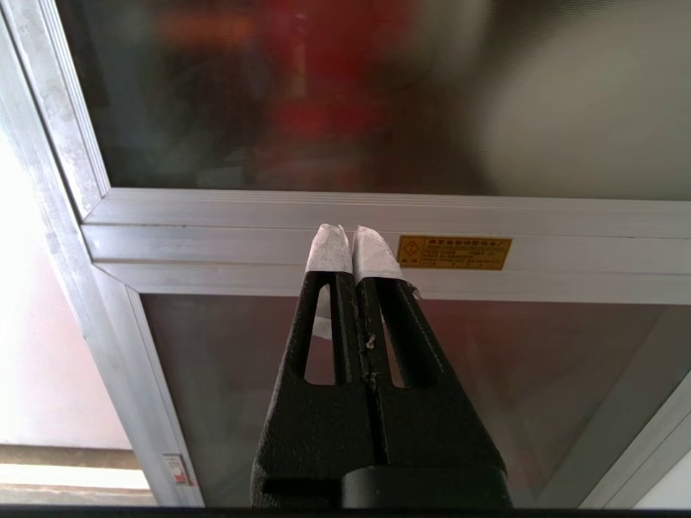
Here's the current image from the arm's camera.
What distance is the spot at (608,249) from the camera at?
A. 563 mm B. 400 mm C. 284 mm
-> B. 400 mm
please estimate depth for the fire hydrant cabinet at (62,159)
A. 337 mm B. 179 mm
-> A. 337 mm
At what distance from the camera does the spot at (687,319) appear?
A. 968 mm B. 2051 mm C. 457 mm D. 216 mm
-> C. 457 mm
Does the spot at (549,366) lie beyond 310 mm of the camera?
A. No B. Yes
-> B. Yes
